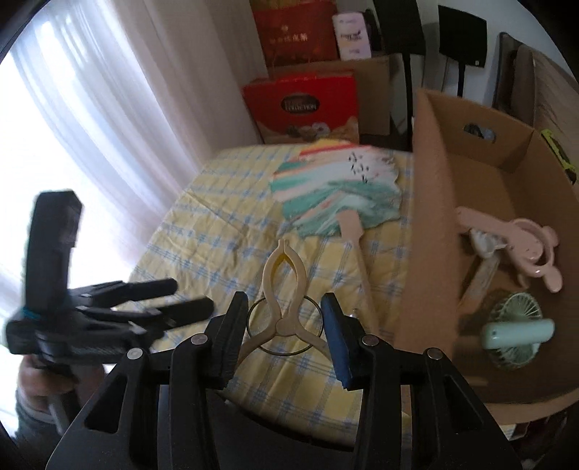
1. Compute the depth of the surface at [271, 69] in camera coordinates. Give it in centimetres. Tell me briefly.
About 55.1 cm.
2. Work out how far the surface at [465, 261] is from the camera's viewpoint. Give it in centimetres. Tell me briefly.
19.0 cm, roughly.
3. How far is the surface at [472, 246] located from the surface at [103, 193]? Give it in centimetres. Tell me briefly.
I get 67.6 cm.
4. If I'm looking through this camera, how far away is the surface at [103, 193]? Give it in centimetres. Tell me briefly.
38.1 cm, roughly.
